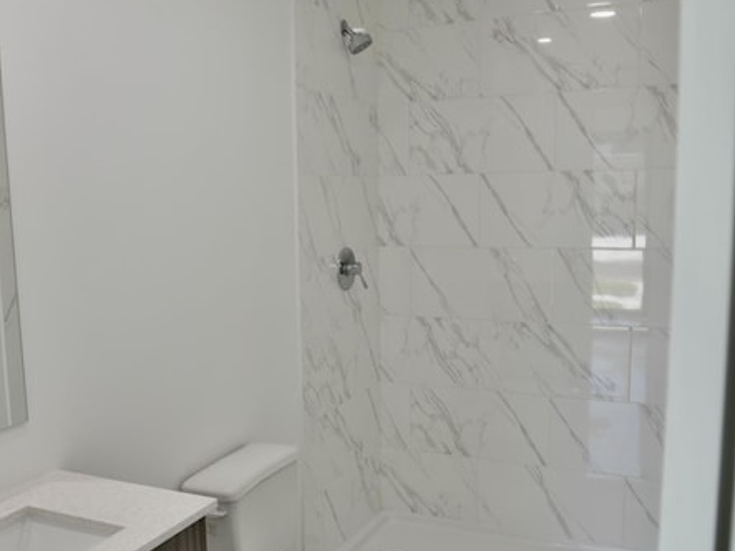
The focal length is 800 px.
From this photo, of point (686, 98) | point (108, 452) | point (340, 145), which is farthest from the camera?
point (340, 145)

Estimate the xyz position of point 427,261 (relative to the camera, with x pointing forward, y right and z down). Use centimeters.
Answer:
(364, 27, -6)

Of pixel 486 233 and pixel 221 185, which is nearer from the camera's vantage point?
pixel 221 185

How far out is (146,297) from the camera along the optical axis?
220 cm

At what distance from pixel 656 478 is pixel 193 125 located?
2.33 m

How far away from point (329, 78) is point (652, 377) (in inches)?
69.4

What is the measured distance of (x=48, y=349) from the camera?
1.87 meters

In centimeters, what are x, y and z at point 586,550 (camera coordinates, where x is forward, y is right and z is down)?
(347, 94, 118)

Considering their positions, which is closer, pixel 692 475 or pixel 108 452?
pixel 692 475

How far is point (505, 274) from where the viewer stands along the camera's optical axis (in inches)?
138

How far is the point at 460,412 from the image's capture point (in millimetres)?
3649

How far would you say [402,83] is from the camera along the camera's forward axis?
11.9 ft

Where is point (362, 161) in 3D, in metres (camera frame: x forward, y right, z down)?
(3.51, -0.02, -0.49)

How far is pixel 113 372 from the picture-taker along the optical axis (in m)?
2.08

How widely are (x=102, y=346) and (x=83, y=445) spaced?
0.26 meters

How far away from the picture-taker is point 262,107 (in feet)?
9.02

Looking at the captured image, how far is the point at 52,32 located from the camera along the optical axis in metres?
1.87

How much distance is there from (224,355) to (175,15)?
105 cm

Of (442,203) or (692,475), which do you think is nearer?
(692,475)

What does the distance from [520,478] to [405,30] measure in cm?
205

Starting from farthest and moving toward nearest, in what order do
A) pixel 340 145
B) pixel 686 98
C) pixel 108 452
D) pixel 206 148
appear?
pixel 340 145, pixel 206 148, pixel 108 452, pixel 686 98

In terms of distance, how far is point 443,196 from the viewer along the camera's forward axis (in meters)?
3.59

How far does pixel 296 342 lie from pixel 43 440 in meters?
1.24
